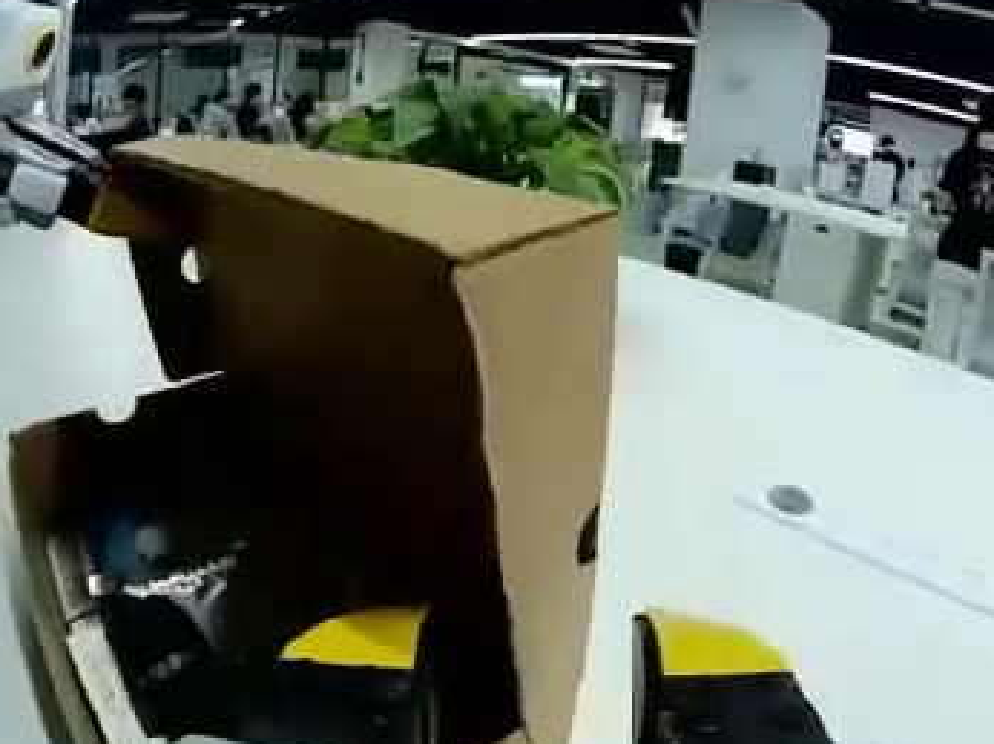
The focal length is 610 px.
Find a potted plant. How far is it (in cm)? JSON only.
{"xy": [481, 133], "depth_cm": 61.1}
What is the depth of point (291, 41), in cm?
561.6
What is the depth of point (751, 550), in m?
0.383
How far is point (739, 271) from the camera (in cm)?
440.5
